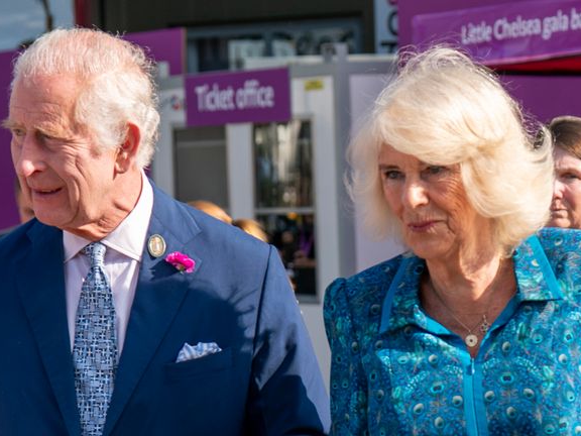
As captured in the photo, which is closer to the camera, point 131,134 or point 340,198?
point 131,134

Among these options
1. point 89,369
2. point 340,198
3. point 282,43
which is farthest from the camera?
point 282,43

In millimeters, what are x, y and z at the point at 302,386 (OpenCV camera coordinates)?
(28, 409, 2758)

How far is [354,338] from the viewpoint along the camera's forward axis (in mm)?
2493

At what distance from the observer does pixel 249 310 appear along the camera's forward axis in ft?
9.01

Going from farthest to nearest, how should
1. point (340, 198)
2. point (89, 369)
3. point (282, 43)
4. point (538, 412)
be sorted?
1. point (282, 43)
2. point (340, 198)
3. point (89, 369)
4. point (538, 412)

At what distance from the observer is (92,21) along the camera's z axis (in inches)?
580

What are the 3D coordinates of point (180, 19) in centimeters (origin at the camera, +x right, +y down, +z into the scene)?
(-152, -272, 1559)

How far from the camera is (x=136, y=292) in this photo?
2.71 meters

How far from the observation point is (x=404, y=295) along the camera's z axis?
2487 mm

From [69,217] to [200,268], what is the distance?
0.35m

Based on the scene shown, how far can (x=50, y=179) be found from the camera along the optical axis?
263 centimetres

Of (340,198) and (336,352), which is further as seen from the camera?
(340,198)

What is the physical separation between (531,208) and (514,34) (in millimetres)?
3888

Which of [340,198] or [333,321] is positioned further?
[340,198]

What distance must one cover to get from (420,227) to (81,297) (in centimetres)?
86

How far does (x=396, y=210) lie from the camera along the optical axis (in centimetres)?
245

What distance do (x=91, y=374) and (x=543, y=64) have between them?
14.9 ft

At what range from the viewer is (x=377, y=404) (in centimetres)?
240

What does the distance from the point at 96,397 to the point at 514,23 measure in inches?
162

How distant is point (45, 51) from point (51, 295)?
58 cm

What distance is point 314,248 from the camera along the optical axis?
9084mm

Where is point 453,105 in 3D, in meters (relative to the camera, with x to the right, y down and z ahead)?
(0.35, -0.24, 2.40)
